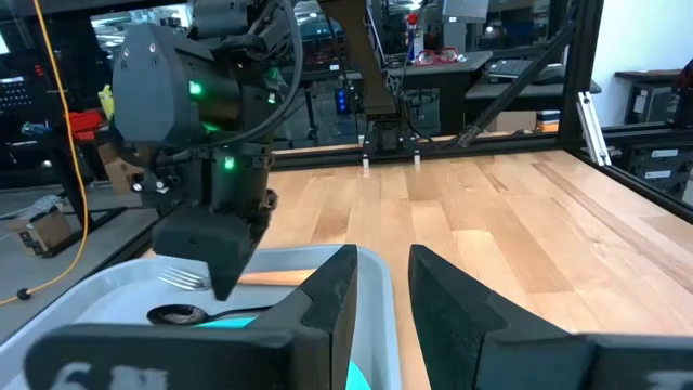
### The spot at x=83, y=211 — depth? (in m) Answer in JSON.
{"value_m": 2.802}

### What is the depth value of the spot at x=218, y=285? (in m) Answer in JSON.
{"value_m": 0.280}

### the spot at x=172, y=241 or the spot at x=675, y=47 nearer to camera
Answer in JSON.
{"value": "spot at x=172, y=241"}

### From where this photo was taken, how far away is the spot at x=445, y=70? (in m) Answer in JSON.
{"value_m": 1.154}

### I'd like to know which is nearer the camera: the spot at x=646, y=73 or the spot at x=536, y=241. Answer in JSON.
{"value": "spot at x=536, y=241"}

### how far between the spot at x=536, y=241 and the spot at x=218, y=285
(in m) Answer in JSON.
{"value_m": 0.378}

